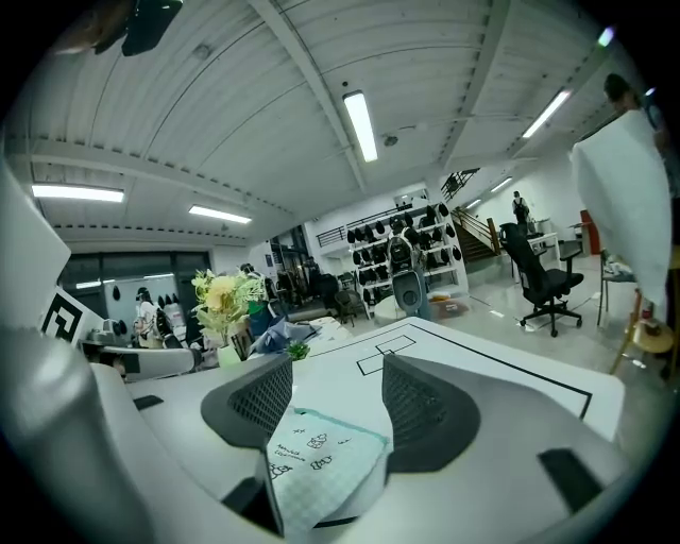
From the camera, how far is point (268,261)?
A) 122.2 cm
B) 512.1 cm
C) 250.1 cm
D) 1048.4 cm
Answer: B
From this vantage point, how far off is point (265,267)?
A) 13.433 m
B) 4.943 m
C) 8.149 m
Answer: B
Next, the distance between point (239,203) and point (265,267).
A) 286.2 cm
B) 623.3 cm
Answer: A
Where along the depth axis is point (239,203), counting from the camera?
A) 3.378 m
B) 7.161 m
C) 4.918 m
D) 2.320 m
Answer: D
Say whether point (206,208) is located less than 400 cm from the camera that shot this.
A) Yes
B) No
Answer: A
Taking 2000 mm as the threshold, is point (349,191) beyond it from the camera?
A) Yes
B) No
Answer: A
